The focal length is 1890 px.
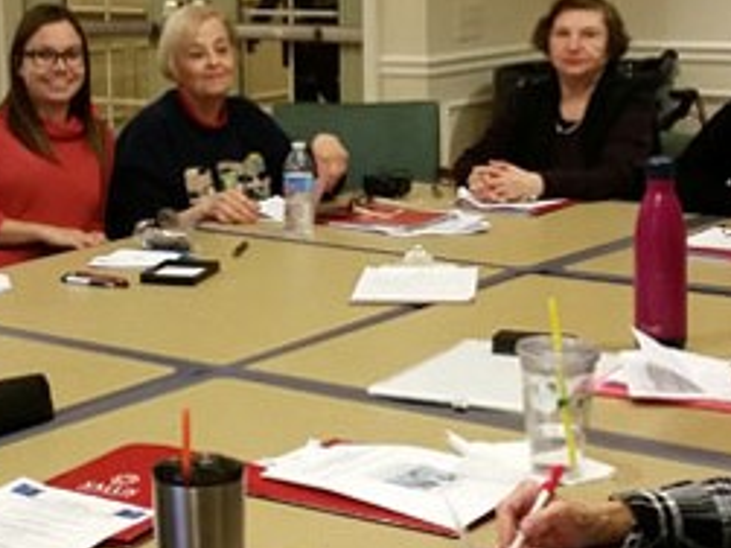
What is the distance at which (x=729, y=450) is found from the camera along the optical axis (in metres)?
2.20

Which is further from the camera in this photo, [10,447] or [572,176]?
[572,176]

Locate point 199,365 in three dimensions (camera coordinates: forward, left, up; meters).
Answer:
(2.63, 0.23, -0.13)

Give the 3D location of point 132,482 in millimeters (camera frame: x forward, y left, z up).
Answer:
(2019, 251, -224)

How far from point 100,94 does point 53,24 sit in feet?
9.42

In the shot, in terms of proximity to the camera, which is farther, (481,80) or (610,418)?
(481,80)

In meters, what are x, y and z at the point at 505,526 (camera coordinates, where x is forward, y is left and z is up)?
(1.83, -0.13, -0.24)

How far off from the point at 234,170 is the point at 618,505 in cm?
239

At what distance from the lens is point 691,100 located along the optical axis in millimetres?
5842

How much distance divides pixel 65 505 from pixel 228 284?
52.9 inches

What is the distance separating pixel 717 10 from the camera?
19.4 ft

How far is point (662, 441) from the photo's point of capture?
7.36 feet

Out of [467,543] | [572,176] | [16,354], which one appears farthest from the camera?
[572,176]

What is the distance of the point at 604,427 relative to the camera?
2306 mm

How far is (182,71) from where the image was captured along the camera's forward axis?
4.26 meters

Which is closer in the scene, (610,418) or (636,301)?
(610,418)

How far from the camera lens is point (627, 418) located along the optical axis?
2.35m

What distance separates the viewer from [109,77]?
6.97 m

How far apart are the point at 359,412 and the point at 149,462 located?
349mm

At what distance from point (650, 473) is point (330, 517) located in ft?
1.28

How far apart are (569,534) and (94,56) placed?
5.30 meters

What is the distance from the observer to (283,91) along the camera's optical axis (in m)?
6.54

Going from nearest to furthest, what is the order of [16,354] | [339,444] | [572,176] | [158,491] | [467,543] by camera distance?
[158,491] < [467,543] < [339,444] < [16,354] < [572,176]
